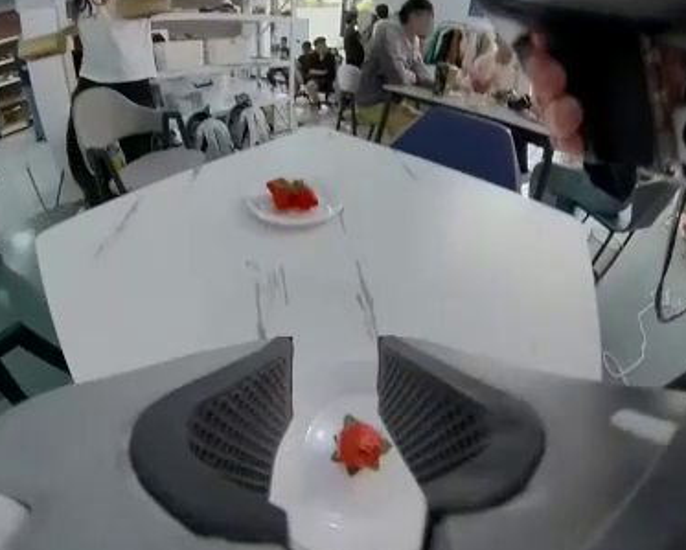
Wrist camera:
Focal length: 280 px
Q1. What's the distance from my viewpoint to the surface at (346,418)?
(a) 36.1 cm
(b) 21.3 cm
A1. (b) 21.3 cm

Q2. distance camera the surface at (445,306)
(a) 18.7 cm
(b) 30.5 cm
A2. (b) 30.5 cm

Q3. which one closer to camera, the surface at (91,280) or the surface at (113,352)?
(a) the surface at (113,352)
(b) the surface at (91,280)
A3. (a) the surface at (113,352)

